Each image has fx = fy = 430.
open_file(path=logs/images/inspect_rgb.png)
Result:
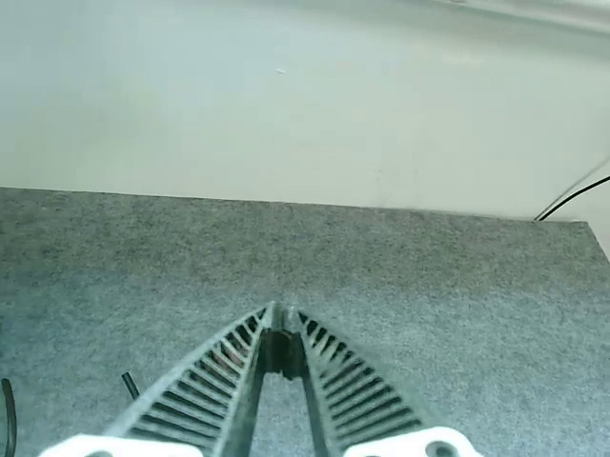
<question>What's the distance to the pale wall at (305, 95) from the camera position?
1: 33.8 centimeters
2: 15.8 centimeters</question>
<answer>1</answer>
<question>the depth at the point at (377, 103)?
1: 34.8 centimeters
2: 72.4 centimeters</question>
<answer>1</answer>
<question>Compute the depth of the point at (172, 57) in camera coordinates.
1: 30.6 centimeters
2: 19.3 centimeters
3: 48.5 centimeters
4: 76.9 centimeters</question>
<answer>1</answer>
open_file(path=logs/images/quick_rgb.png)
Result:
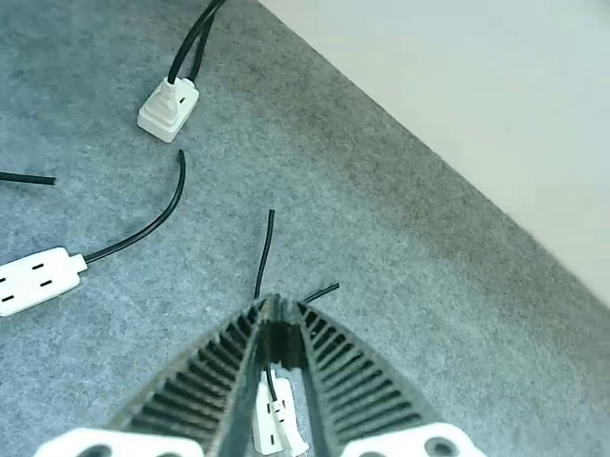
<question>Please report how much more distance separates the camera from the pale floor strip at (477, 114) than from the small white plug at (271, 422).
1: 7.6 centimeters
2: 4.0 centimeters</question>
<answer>1</answer>
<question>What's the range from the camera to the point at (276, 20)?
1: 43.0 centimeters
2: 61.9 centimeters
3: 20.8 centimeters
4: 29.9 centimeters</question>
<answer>1</answer>
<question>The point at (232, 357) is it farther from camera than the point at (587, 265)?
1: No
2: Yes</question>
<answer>1</answer>
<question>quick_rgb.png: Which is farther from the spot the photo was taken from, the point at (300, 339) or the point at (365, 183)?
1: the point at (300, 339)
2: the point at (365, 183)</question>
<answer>2</answer>
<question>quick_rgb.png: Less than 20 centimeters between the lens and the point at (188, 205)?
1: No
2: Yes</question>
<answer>1</answer>
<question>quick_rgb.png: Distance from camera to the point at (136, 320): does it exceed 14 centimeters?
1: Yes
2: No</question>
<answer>1</answer>
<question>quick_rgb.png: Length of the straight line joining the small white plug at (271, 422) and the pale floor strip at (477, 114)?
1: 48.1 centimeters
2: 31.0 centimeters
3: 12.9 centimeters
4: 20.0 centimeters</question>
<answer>2</answer>
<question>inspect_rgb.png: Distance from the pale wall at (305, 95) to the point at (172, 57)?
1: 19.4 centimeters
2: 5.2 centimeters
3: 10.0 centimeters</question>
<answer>3</answer>
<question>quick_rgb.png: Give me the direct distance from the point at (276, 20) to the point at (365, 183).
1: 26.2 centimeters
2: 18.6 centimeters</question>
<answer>2</answer>
